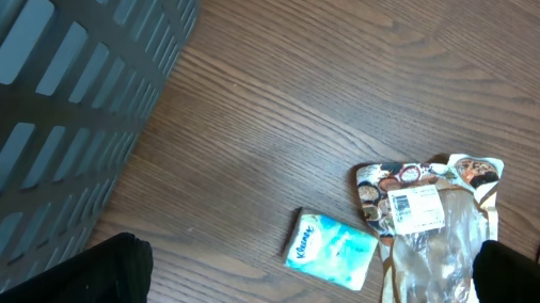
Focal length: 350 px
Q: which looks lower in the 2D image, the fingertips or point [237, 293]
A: point [237, 293]
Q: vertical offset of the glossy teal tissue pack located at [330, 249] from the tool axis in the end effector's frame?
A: down: 0.158 m
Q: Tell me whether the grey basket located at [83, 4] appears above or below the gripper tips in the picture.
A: above
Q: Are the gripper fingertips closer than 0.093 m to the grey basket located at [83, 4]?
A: no
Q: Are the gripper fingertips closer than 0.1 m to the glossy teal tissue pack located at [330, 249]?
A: no
